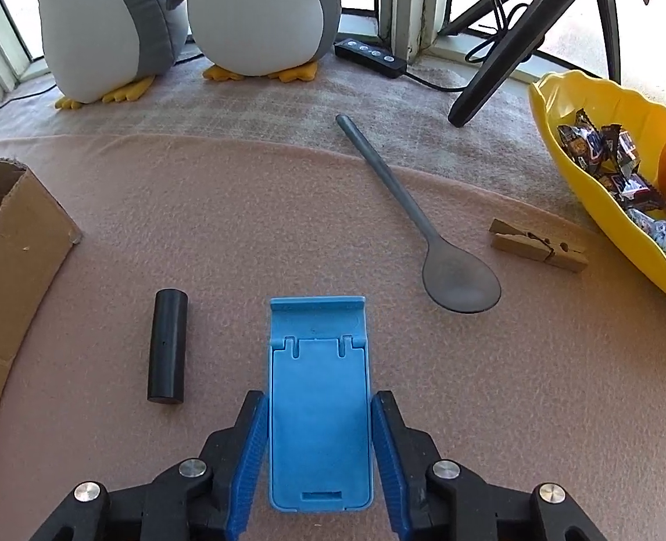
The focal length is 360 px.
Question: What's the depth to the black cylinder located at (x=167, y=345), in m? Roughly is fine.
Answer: 0.14

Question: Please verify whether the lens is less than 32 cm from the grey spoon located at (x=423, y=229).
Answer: Yes

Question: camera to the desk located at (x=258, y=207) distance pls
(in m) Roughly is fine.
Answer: 0.20

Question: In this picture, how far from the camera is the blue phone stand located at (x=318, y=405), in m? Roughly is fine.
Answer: 0.12

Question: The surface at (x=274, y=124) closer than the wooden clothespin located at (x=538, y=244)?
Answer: No

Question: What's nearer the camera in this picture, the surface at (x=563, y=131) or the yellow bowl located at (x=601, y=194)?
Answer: yellow bowl located at (x=601, y=194)

